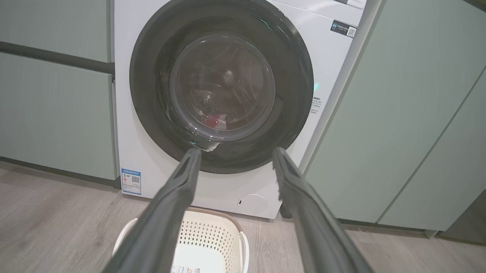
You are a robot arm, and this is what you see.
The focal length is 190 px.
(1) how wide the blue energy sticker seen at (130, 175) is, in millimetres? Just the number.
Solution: 73
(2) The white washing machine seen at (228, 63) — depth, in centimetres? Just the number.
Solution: 52.2
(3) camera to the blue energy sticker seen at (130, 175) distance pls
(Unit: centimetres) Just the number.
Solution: 67.1
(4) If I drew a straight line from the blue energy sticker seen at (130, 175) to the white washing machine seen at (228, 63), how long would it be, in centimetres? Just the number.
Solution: 52.9
